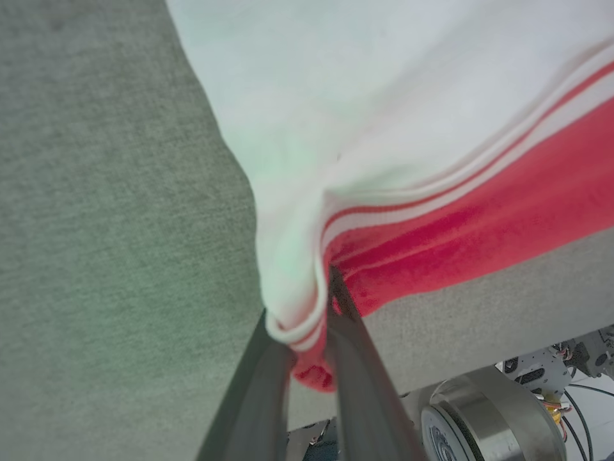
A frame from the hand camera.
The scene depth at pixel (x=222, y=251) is 111 mm.
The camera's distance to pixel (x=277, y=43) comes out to 80 mm.
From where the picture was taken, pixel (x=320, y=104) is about 86 mm away.
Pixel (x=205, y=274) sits 114 mm from the camera.
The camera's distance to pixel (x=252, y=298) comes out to 122 mm.
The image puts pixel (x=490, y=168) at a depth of 102 mm.
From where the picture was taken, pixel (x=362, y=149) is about 93 mm away.
